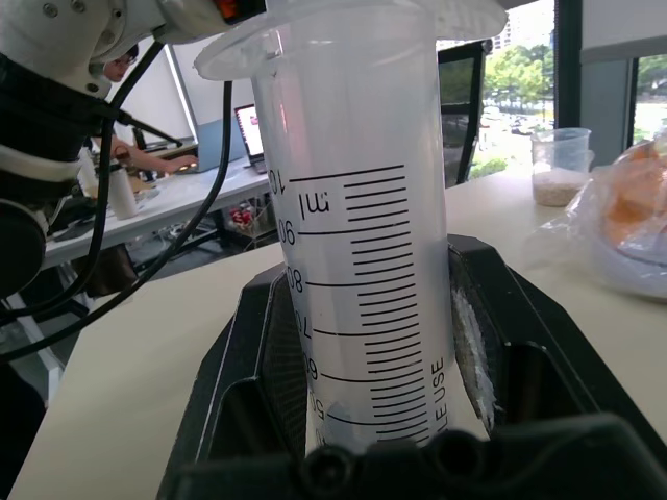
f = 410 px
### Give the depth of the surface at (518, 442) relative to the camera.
Roughly 5.5 centimeters.

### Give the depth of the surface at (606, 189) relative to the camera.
Roughly 35.0 centimeters.

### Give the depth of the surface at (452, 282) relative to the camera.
Roughly 7.8 centimeters.

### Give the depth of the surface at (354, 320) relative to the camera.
Roughly 7.4 centimeters.

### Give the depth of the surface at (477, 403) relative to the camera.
Roughly 7.0 centimeters.

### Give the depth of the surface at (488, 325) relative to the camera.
Roughly 6.3 centimeters.

